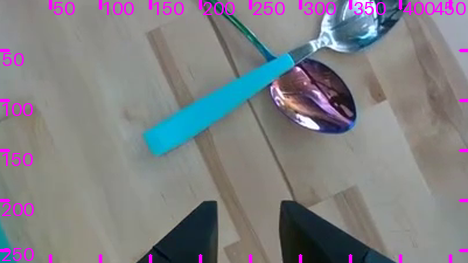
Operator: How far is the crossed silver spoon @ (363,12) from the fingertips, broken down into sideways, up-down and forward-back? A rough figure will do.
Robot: right: 8 cm, up: 6 cm, forward: 18 cm
